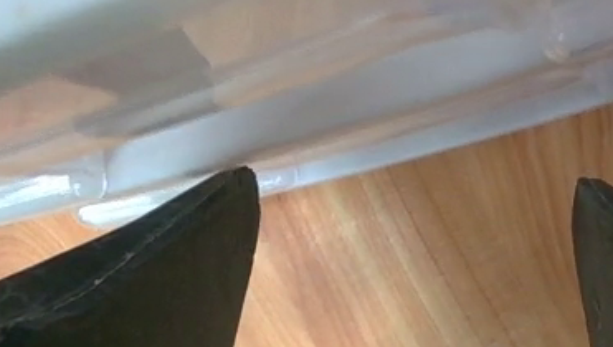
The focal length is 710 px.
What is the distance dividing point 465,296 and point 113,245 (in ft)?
0.314

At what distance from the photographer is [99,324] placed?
9.1 cm

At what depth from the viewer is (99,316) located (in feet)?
0.298

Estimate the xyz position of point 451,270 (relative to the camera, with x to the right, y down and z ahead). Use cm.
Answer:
(3.7, 2.4, 17.7)

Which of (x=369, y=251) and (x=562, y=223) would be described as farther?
(x=369, y=251)

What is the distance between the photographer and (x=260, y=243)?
205mm

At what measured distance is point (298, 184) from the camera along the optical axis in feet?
0.644

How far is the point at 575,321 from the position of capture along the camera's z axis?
6.36 inches

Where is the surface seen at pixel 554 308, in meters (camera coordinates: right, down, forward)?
(0.059, 0.032, 0.164)

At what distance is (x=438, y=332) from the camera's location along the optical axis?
0.587 ft

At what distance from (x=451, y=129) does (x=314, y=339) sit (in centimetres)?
6.8

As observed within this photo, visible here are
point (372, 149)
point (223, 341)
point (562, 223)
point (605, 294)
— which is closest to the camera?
point (605, 294)

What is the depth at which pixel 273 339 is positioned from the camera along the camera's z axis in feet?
0.666

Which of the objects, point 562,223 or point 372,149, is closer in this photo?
point 562,223

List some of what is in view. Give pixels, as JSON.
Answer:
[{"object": "translucent bottom drawer", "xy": [493, 38]}]

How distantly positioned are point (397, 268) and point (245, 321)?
0.159ft

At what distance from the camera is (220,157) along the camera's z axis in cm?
15.0
